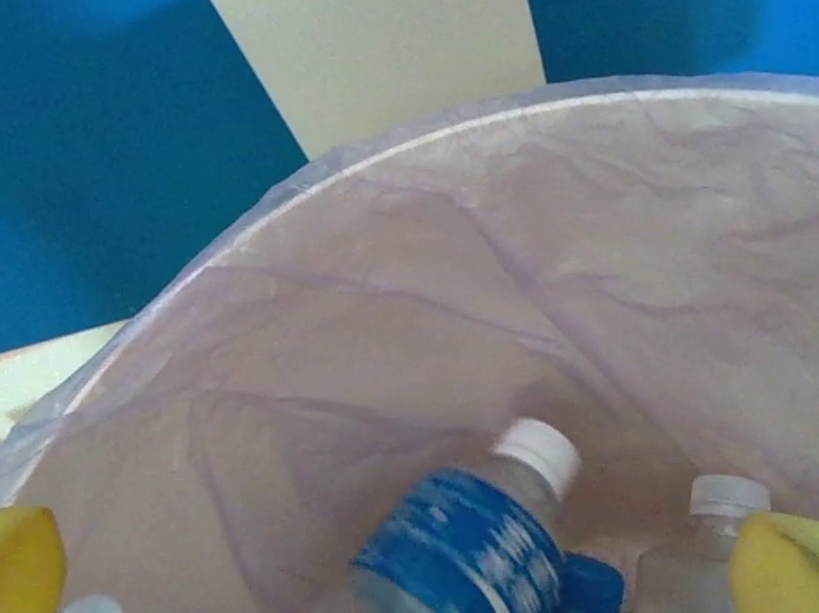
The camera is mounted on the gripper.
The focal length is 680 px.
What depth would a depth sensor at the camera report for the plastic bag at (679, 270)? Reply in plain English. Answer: The camera is separated from the plastic bag by 20.0 cm.
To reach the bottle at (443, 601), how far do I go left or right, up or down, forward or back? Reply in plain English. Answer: The move that takes the tool tip to the bottle at (443, 601), in its own frame, is 1.5 cm right, 10.4 cm down and 7.6 cm forward.
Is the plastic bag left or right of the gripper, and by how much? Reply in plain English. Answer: Centering the tool tip on the plastic bag calls for a sideways translation of 8.4 cm right.
